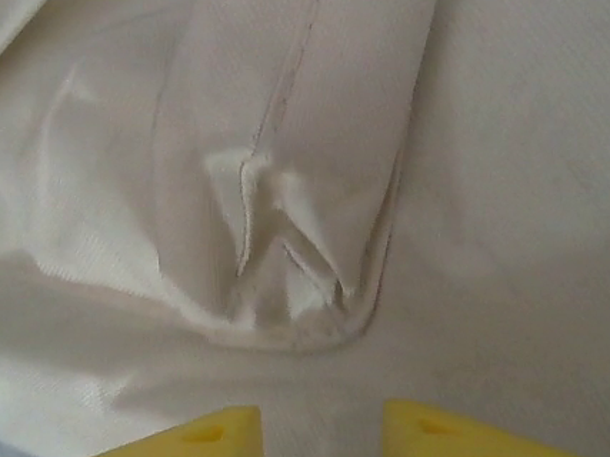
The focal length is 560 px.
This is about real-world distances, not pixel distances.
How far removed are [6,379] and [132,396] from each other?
0.151 feet

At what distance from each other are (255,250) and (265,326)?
16 millimetres

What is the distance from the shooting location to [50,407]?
0.145 m

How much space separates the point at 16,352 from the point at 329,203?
0.317 feet

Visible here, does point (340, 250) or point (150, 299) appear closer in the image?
point (340, 250)

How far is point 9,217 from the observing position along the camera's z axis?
145 mm

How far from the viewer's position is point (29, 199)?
135mm

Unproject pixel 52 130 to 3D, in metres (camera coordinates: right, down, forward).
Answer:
(-0.058, -0.022, 0.127)

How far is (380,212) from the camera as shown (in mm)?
108

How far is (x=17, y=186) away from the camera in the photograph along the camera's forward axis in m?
0.138

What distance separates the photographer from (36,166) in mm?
131

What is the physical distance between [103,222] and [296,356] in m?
0.053

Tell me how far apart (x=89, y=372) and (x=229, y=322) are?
0.138 ft

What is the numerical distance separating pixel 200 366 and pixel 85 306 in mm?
38

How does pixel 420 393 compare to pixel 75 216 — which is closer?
pixel 420 393

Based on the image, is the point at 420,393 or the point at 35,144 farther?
the point at 35,144

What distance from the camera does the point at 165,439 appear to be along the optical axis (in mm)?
79

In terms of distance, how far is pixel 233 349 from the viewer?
12.2 centimetres

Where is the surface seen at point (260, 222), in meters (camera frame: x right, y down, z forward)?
(-0.008, -0.001, 0.107)

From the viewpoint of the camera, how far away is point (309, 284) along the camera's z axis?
109mm

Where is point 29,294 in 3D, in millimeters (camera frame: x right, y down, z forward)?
(-73, 18, 149)
